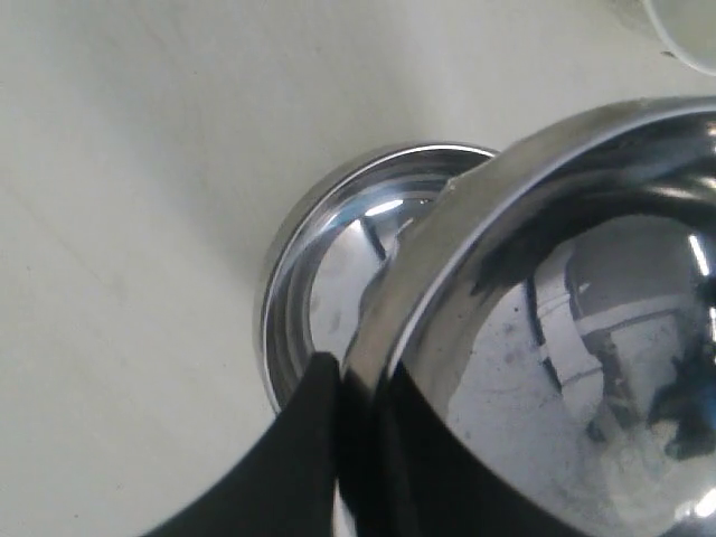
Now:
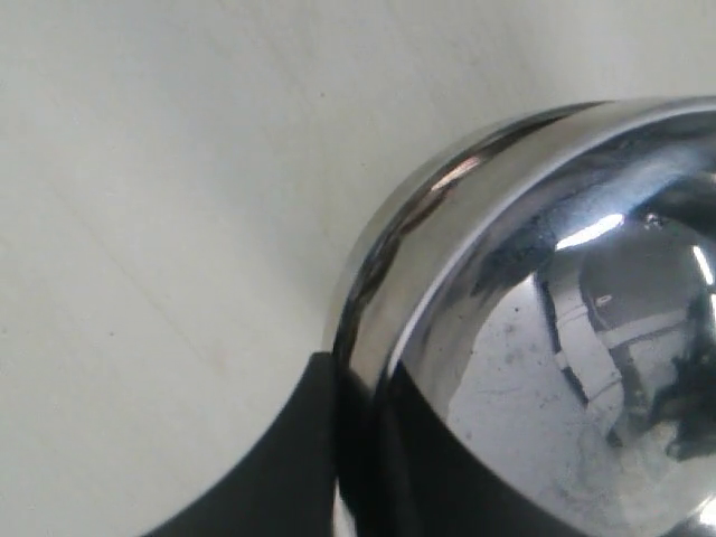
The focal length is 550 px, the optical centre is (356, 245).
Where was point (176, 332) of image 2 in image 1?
[81, 271]
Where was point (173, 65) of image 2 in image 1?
[67, 54]
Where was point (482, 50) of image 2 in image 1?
[324, 44]
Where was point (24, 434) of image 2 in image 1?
out of view
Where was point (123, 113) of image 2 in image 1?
[26, 93]
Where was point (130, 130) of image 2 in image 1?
[32, 107]
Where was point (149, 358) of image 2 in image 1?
[59, 292]
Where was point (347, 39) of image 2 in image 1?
[212, 34]
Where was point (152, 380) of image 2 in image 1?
[63, 309]
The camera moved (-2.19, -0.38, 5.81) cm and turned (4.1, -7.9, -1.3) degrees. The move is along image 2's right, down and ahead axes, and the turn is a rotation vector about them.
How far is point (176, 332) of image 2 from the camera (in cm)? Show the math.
Same point in image 1: (81, 271)
Lens distortion: small
With the camera's turn undone = (81, 271) rotated by (-4.1, 7.9, 1.3) degrees = (168, 303)
Disparity in y = 303 - 332 = -29 px
Pixels from centre = 303 - 245 = 58 px
Depth = (focal length * move down - pixels from centre * move ahead) / disparity = (550 * (-0.38) - 58 * 5.81) / (-29) = (-209 - 336.98) / (-29) = -545.98 / (-29) = 18.8 cm
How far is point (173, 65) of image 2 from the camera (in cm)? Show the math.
Same point in image 1: (67, 54)
Lens distortion: small
With the camera's turn undone = (67, 54) rotated by (-4.1, 7.9, 1.3) degrees = (166, 102)
Disparity in y = 102 - 65 = 37 px
Pixels from centre = 102 - 245 = -143 px
Depth = (focal length * move down - pixels from centre * move ahead) / disparity = (550 * (-0.38) - (-143) * 5.81) / 37 = (-209 - (-830.83)) / 37 = 621.83 / 37 = 16.8 cm
